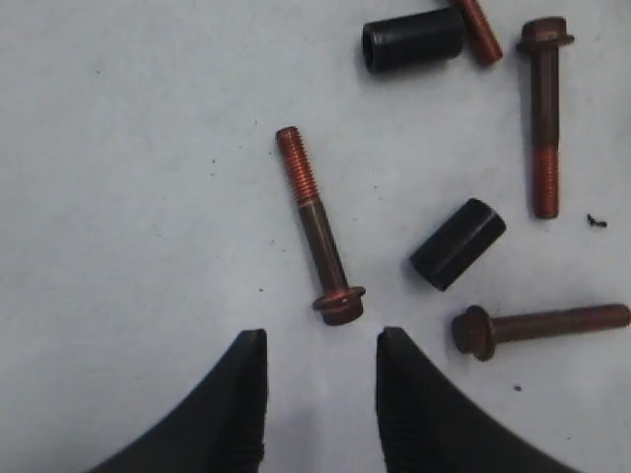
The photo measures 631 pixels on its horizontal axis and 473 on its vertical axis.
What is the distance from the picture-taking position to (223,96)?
17.8cm

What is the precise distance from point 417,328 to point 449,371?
23 millimetres

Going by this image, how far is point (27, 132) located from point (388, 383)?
151mm

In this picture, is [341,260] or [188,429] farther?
[341,260]

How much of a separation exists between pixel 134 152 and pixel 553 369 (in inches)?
7.34

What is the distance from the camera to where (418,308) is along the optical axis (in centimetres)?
19.2

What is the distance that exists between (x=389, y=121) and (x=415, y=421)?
0.127m

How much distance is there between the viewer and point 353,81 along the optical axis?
0.600 ft

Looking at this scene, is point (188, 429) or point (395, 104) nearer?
point (188, 429)

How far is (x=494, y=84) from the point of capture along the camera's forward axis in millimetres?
189

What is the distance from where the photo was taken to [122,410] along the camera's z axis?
0.589 feet

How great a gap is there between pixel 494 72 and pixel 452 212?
0.057 metres

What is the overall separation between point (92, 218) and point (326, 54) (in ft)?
0.342

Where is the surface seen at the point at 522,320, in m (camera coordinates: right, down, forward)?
(0.076, 0.041, 0.188)

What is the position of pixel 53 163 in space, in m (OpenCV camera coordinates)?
(-0.095, -0.019, 0.172)

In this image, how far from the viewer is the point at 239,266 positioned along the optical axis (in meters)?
0.182

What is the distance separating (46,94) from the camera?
0.559 feet

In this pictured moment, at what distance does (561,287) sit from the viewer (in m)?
0.199

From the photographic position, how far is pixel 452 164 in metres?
0.190

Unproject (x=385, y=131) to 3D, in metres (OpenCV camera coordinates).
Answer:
(0.023, -0.032, 0.186)

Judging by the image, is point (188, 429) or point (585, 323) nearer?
point (188, 429)
